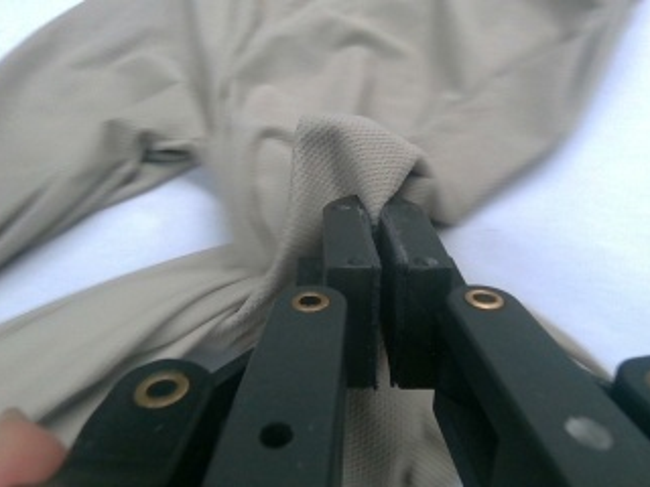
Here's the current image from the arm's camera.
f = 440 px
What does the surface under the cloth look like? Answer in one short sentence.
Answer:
It is a plain white surface.
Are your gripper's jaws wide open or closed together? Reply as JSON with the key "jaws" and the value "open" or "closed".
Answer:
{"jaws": "closed"}
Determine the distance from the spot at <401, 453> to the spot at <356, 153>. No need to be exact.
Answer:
About 3 inches.
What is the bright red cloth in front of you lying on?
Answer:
The cloth is beige, not red.
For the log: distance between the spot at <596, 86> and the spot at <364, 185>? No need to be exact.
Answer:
I get 7 inches.
